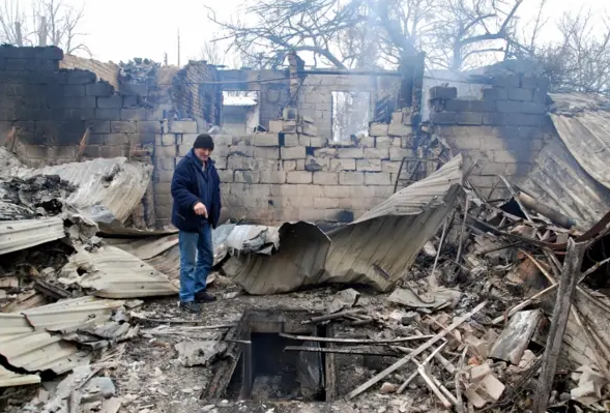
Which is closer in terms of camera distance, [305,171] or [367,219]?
[367,219]

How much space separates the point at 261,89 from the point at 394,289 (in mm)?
11003

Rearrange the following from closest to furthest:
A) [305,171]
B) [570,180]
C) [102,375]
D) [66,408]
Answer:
[66,408] < [102,375] < [570,180] < [305,171]

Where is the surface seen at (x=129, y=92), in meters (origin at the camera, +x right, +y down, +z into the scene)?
(-3.52, -2.29, 8.79)

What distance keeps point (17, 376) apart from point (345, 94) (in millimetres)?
22090

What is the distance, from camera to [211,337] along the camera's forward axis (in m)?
4.04

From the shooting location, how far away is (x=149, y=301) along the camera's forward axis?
15.8ft

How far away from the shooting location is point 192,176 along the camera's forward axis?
4.53 m

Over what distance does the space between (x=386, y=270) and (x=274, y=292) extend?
135cm

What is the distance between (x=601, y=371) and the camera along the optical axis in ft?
8.88

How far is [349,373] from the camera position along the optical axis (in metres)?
3.57

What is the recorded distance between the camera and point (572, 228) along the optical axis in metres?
4.96

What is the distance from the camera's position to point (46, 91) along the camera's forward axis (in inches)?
334

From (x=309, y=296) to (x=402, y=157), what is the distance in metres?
4.20

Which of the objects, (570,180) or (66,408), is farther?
(570,180)

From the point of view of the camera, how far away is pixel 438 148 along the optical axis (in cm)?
780

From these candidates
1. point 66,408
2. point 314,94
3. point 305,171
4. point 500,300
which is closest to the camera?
point 66,408

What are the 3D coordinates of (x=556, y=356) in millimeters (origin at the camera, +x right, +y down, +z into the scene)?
(1307, 780, 2244)

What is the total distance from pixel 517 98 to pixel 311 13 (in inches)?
243

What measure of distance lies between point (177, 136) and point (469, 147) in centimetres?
561

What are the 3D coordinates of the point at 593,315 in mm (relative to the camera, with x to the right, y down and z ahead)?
(1979, 745, 2956)

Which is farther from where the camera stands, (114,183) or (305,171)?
(305,171)

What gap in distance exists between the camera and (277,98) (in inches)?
592
